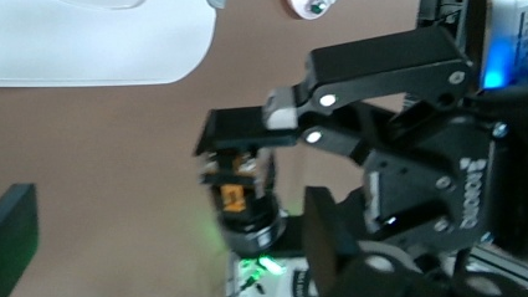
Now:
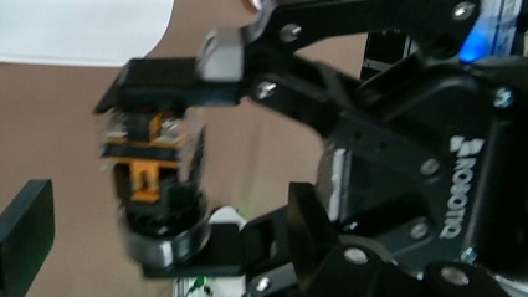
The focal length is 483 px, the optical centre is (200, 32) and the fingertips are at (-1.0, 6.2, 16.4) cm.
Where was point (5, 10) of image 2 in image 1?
[63, 42]
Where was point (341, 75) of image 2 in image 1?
[374, 110]
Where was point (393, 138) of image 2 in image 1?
[412, 165]
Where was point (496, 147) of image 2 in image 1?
[497, 164]
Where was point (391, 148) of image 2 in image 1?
[411, 172]
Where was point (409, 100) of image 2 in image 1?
[425, 134]
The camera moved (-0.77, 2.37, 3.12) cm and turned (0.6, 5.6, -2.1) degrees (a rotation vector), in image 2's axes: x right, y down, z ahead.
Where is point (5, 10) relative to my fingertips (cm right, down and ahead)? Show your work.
In image 1: (63, 42)
Lens distortion: small
With the camera's turn undone = (63, 42) rotated by (-0.6, -5.6, 2.1) degrees = (10, 41)
Shift in y = 41 - 10 = 31 px
Pixels from centre = 41 - 32 = 9 px
Depth = (focal length * move down - pixels from centre * move ahead) / shift = (483 * 2.37 - 9 * 3.12) / 31 = (1144.71 - 28.08) / 31 = 1116.63 / 31 = 36.0 cm
Right of the camera = (x - centre x) * depth / focal length = (5 - 200) * 36.0 / 483 = -14.5 cm
Down from the camera = (y - centre y) * depth / focal length = (10 - 32) * 36.0 / 483 = -1.6 cm
Offset = (right, down, depth) - fingertips = (-14.5, -1.6, 36.0) - (-1.0, 6.2, 16.4) = (-13.5, -7.8, 19.6) cm
Between the fingers? no
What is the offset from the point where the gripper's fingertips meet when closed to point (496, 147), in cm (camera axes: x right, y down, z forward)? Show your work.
In image 1: (497, 164)
Lens distortion: small
With the camera's turn undone = (497, 164) rotated by (-0.6, -5.6, 2.1) degrees = (431, 172)
Shift in x = 431 - 496 = -65 px
Pixels from centre = 431 - 200 = 231 px
Depth = (focal length * move right - pixels from centre * move ahead) / shift = (483 * (-0.77) - 231 * 3.12) / (-65) = (-371.91 - 720.72) / (-65) = -1092.63 / (-65) = 16.8 cm
Right of the camera = (x - centre x) * depth / focal length = (496 - 200) * 16.8 / 483 = 10.3 cm
Down from the camera = (y - centre y) * depth / focal length = (147 - 32) * 16.8 / 483 = 4.0 cm
Offset = (right, down, depth) - fingertips = (10.3, 4.0, 16.8) - (-1.0, 6.2, 16.4) = (11.3, -2.2, 0.4) cm
Between the fingers? no
